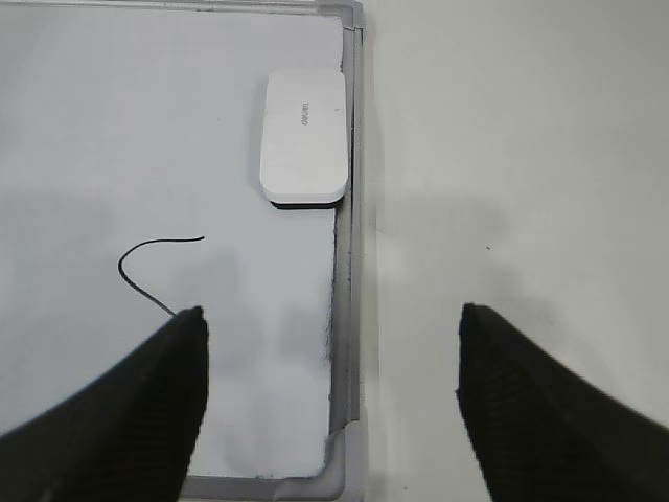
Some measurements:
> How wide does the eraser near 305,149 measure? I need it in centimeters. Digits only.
6.1
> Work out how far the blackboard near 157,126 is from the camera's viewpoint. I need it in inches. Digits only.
16.1
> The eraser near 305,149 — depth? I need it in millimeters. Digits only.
359
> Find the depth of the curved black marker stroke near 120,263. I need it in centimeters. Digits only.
33.6
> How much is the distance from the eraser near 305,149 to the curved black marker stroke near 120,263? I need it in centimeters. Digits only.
14.4
